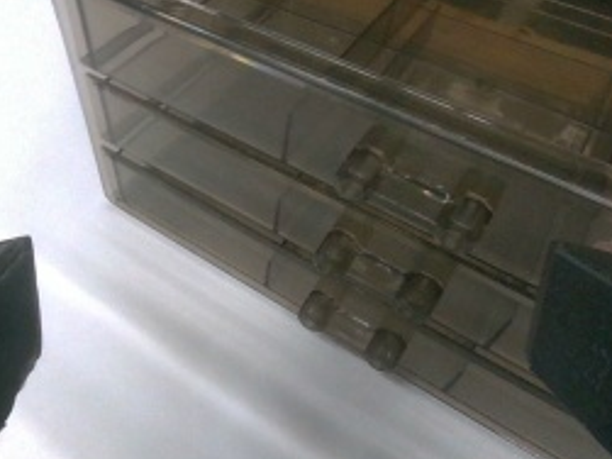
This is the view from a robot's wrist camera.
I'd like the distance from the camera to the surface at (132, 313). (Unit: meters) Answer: 0.194 m.
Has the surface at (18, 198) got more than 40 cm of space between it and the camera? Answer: No.
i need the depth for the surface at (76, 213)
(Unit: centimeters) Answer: 21.8 cm.
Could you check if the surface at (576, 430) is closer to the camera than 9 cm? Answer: No.
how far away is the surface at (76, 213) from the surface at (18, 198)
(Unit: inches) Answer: 1.1 in.
